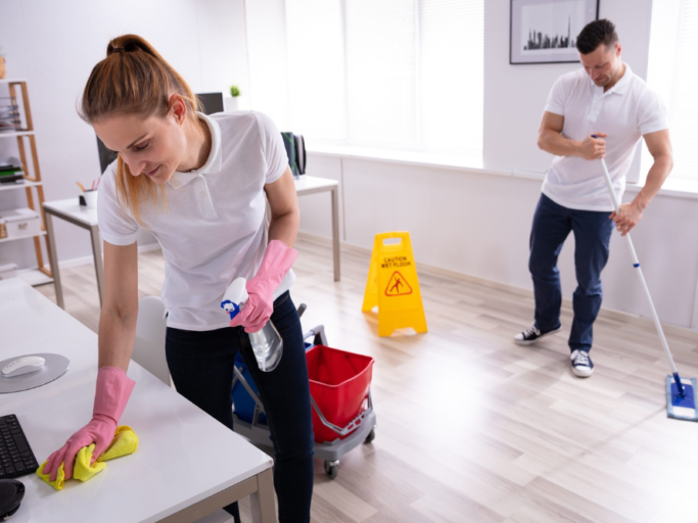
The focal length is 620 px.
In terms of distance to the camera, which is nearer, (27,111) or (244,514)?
(244,514)

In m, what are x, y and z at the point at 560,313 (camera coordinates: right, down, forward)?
(1.20, 0.29, 3.51)

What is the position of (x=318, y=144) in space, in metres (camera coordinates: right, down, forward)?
(-0.29, -1.10, 5.81)

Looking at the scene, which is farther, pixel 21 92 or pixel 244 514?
pixel 21 92

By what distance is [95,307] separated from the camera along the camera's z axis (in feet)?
13.3

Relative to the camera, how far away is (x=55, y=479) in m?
1.12

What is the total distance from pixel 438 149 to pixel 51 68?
3004 mm

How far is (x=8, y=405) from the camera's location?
1.42 m

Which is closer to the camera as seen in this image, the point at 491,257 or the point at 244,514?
the point at 244,514

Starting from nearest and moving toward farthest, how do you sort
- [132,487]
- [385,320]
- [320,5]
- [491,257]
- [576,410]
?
[132,487] < [576,410] < [385,320] < [491,257] < [320,5]

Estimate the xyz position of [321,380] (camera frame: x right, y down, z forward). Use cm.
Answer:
(-11, 47, 246)

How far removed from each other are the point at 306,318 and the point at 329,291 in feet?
1.58

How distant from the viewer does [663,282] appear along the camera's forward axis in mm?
3285

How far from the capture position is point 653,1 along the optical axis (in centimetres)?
306

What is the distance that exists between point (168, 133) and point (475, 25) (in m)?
3.56

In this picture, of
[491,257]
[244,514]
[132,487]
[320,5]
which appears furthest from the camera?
[320,5]

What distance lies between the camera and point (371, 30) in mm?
5059

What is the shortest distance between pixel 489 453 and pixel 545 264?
1.12 m

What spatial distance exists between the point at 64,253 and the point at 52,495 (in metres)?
4.32

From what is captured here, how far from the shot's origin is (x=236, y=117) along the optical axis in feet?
4.55

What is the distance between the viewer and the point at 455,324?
3578mm

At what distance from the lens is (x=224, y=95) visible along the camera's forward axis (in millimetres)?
5599

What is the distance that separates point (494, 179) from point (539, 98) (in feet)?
1.89
